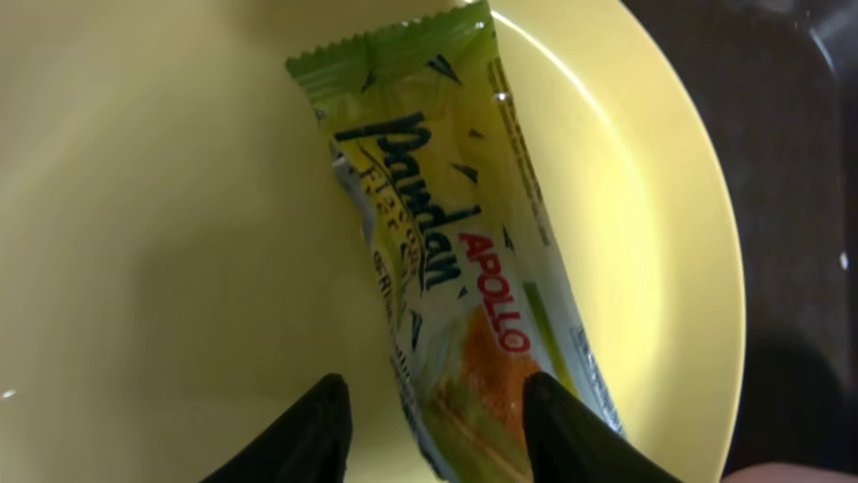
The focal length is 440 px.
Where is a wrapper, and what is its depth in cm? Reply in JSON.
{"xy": [406, 87], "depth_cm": 9.3}
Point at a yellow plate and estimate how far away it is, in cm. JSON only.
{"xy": [189, 297], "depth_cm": 9.2}
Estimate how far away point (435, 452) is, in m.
0.091
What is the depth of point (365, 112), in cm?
9.3
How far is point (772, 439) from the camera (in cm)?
14.9
